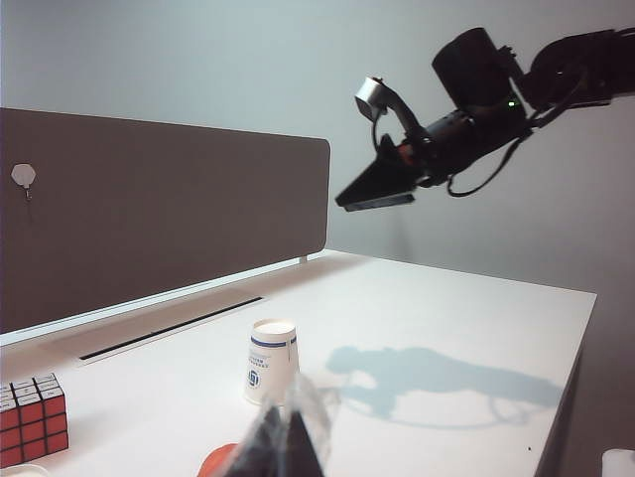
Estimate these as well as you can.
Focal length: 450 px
how far in front of the tool tip is the cup @ (272, 368), along the approach

12.7 in

Estimate the left/right move needed to align the gripper with the cup @ (272, 368).

left 2.2 in

